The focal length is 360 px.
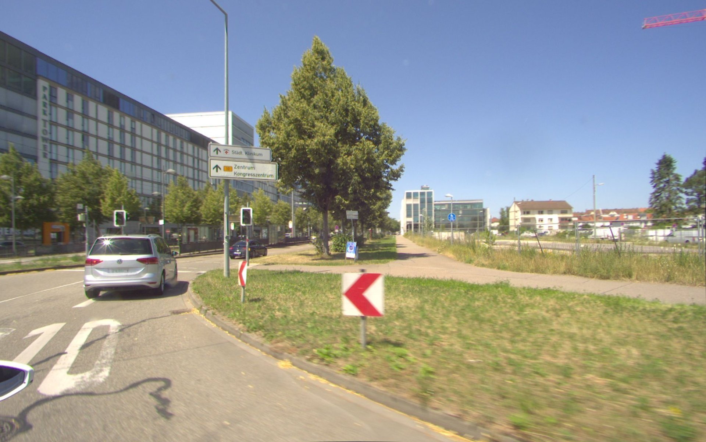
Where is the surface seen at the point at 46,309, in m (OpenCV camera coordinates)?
(-6.56, 1.68, 7.73)

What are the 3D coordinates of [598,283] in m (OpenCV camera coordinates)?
(7.76, 1.70, 11.46)

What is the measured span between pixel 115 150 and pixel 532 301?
260ft

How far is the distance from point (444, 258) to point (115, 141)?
69990 millimetres

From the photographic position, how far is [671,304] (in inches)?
300

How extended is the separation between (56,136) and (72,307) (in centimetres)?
6514

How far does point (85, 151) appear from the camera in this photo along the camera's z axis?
62.2 m

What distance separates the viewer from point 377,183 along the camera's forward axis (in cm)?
2239

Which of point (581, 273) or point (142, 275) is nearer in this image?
point (142, 275)

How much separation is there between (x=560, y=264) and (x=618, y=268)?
1877 mm

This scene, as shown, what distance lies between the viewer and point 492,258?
1656 centimetres

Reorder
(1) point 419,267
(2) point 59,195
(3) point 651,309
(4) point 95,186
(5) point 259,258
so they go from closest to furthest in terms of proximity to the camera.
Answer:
(3) point 651,309 < (1) point 419,267 < (5) point 259,258 < (2) point 59,195 < (4) point 95,186

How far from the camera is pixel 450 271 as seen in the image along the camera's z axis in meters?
15.7

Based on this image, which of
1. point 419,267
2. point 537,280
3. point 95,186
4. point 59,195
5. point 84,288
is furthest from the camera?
point 95,186

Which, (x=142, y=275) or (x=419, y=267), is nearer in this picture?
(x=142, y=275)

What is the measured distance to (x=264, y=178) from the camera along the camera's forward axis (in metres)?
14.2

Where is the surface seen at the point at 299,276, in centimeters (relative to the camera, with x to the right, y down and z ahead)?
(-214, 185, 1435)

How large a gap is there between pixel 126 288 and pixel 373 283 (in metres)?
6.78

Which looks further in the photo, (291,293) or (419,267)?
(419,267)

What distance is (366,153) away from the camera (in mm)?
24948

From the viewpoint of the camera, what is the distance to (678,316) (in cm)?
634

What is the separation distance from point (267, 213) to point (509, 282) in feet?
127

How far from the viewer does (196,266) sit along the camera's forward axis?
1997 cm
